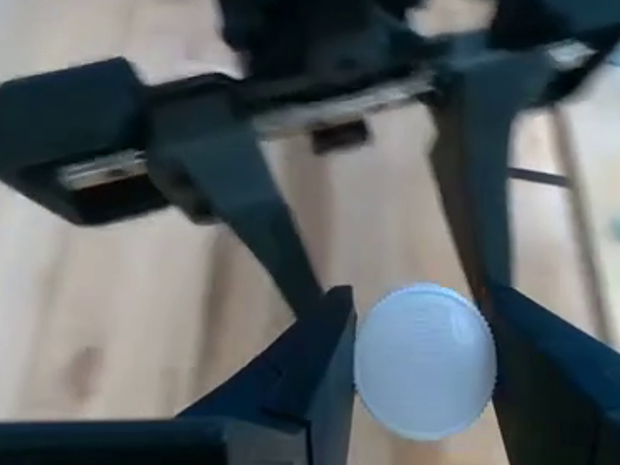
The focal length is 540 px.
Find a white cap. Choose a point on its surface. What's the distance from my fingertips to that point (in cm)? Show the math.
Where the fingertips would meet: pixel (423, 306), depth ≈ 10.9 cm
White cap: pixel (424, 357), depth ≈ 9.2 cm
Forward = object depth − fingertip depth = 9.2 − 10.9 = -1.7 cm
Right of the fingertips ≈ -0.1 cm
Down from the fingertips ≈ 0.6 cm
Distance = √(forward² + right² + down²) = √((-1.7)² + (-0.1)² + 0.6²) = 1.8 cm
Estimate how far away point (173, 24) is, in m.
0.465
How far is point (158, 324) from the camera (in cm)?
34.9
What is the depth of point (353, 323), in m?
0.089
